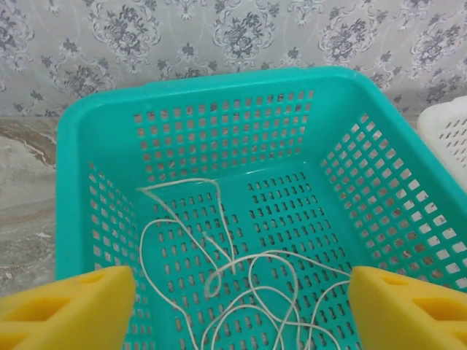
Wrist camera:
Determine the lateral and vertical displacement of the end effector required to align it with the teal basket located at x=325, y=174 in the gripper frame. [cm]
Move the gripper 8.8 centimetres to the right and 5.6 centimetres down.
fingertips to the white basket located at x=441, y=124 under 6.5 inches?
No.
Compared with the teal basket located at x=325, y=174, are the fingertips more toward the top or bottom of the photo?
The fingertips are closer to the bottom edge than the teal basket located at x=325, y=174.
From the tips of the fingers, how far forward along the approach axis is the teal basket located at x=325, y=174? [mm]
About 202 millimetres.
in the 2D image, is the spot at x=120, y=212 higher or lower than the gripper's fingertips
The spot at x=120, y=212 is higher in the 2D image.
